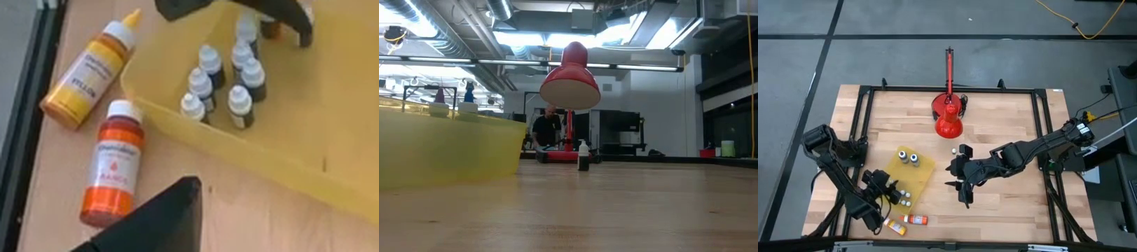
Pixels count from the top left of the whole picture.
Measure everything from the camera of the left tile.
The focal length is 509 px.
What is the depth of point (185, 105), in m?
0.382
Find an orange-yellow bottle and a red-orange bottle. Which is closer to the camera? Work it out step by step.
Orange-yellow bottle: at (91, 69), depth ≈ 41.3 cm
Red-orange bottle: at (120, 163), depth ≈ 36.8 cm
Compare the depths: 36.8 < 41.3
Closer: red-orange bottle
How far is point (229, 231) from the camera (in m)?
0.371
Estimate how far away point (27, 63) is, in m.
0.457
